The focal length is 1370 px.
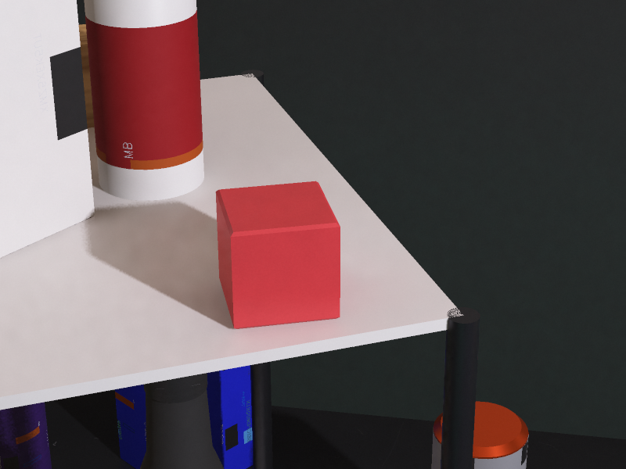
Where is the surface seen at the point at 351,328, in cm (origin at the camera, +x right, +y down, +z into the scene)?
(1.4, 3.5, 50.9)

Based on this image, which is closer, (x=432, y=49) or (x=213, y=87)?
(x=213, y=87)

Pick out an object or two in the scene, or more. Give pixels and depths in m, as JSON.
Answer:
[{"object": "block", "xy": [278, 254], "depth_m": 0.497}]

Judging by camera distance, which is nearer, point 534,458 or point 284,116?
point 284,116

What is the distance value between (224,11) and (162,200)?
65.3cm

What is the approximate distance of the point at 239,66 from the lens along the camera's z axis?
125.8cm

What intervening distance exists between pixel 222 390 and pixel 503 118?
44.8 centimetres

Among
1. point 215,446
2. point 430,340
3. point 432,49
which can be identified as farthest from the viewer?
point 430,340

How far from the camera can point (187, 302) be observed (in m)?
0.528

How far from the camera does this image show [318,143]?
4.190 ft

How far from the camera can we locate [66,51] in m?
0.557

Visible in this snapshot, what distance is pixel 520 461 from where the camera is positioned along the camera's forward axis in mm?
759

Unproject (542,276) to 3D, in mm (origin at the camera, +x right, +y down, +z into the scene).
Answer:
(217, 40, 1296)

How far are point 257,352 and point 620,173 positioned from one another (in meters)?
0.806

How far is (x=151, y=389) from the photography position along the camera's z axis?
0.636m

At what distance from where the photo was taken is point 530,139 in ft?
4.062

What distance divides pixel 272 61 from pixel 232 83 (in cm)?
50.9

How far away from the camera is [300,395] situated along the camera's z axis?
1405mm
